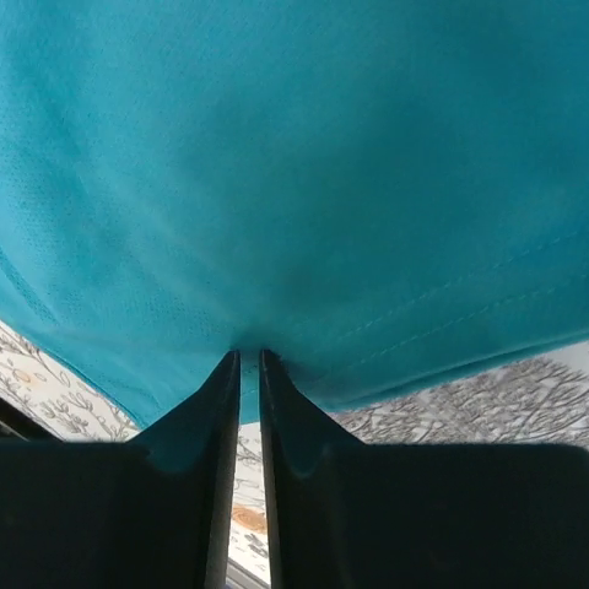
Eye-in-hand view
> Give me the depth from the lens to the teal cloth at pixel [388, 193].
Somewhere near 0.098 meters.
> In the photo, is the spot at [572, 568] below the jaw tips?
Yes.
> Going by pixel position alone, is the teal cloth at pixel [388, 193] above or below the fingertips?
In the picture, the teal cloth at pixel [388, 193] is above the fingertips.
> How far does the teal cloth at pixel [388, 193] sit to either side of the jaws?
Close to 0.029 meters right.
